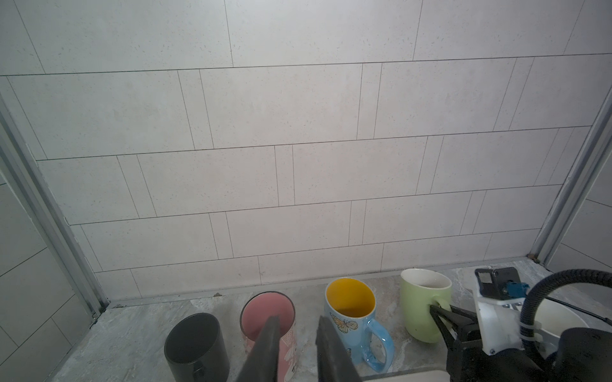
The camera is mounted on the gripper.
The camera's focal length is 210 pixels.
Prompt: Along the gripper's forward direction, how far do the fingertips have left to the pink mug near [265, 307]? Report lengths in cm.
Response: approximately 19.6 centimetres

Prompt: What offset, measured in the gripper's frame, separates the fingertips from the black mug near [195, 344]? Report lengths in cm.
Response: 17.1 centimetres to the left, 28.4 centimetres down, 17.1 centimetres forward

Prompt: gripper has to go right for the pink mug near [265, 307]? Write 1 for yes and 0 for no.
Response: 0

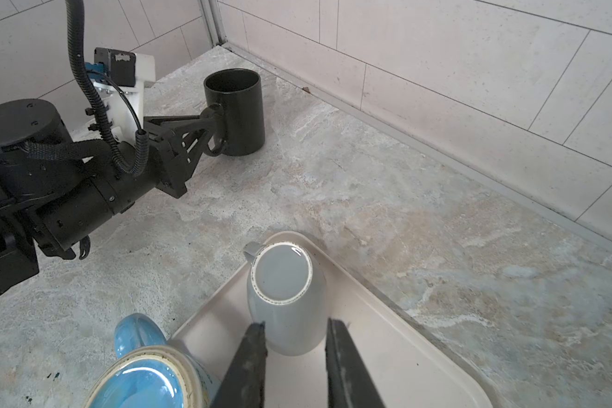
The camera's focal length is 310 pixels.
Prompt: Along the gripper's forward direction, how far do the fingertips have left to the grey mug? Report lengths in cm.
Response: approximately 11.6 centimetres

